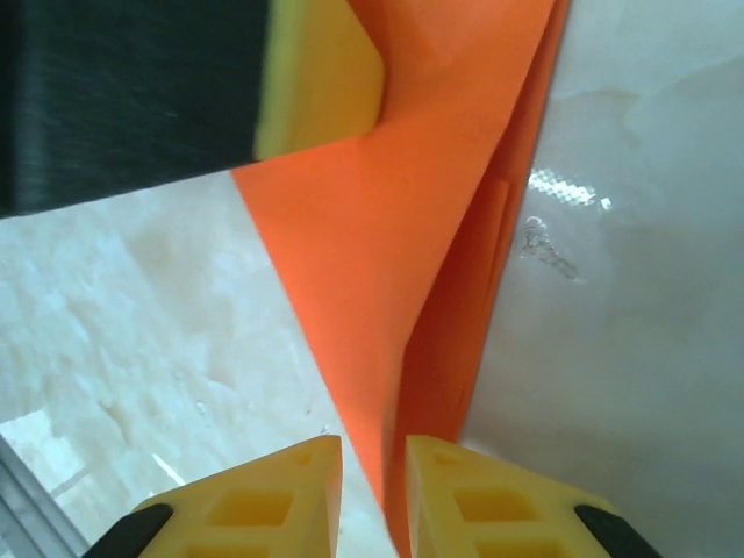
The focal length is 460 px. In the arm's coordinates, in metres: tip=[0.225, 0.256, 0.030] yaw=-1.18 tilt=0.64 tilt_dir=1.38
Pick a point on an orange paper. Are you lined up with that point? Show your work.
Orange paper: pixel (386, 226)
Where the gripper would land if it went straight down: (417, 423)
Error right in the picture ≈ -0.007 m
Error up in the picture ≈ 0.047 m
Picture right, in the arm's axes = (cos(yaw), sin(yaw)) = (cos(-1.18), sin(-1.18)) = (0.381, -0.925)
Picture up, in the arm's axes = (-sin(yaw), cos(yaw)) = (0.925, 0.381)
Move = error right × picture right + error up × picture up = -0.007 × (0.381, -0.925) + 0.047 × (0.925, 0.381) = (0.041, 0.024) m
Goal = tip + move = (0.225, 0.256) + (0.041, 0.024) = (0.266, 0.280) m
Distance to move = √(0.041² + 0.024²) = 0.048 m
Lined up (within 0.02 m)? 0.048 ≥ 0.02, so no
